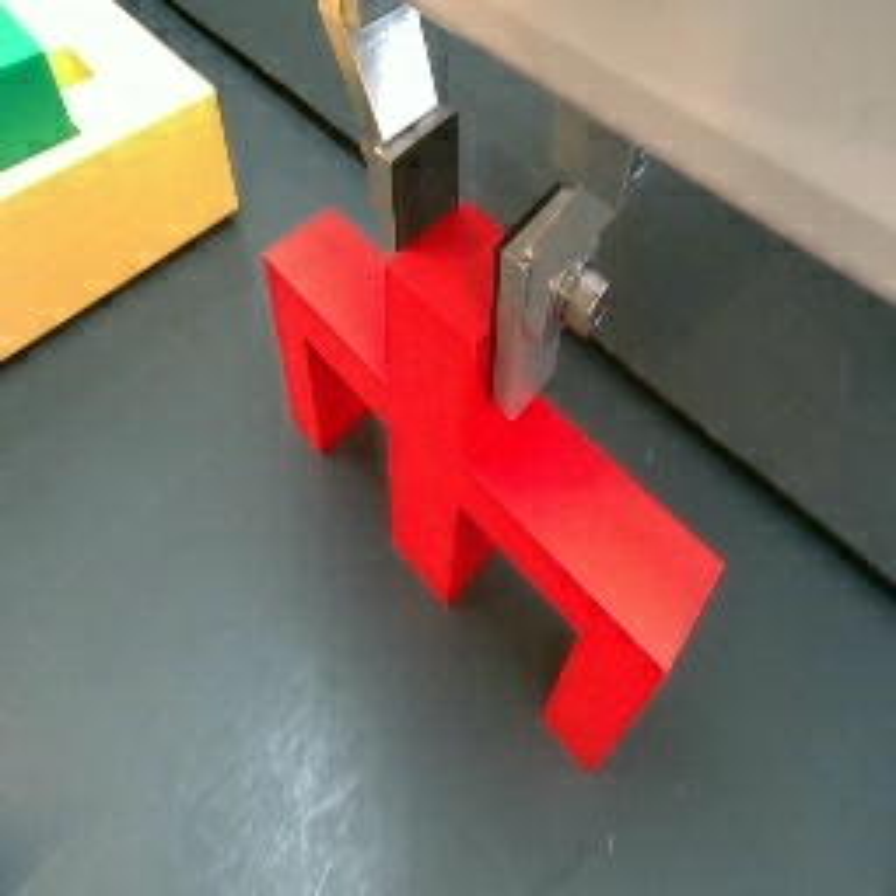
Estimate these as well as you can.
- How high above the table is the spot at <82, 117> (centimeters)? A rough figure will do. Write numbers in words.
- Five centimetres.
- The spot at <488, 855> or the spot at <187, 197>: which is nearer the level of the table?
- The spot at <488, 855>.
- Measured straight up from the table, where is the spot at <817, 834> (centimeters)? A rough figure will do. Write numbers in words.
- Zero centimetres.
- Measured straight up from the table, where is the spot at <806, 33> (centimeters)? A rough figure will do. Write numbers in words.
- Sixteen centimetres.
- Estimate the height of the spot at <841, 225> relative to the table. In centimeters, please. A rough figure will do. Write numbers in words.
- Fifteen centimetres.
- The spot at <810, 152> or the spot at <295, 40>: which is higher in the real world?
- The spot at <810, 152>.
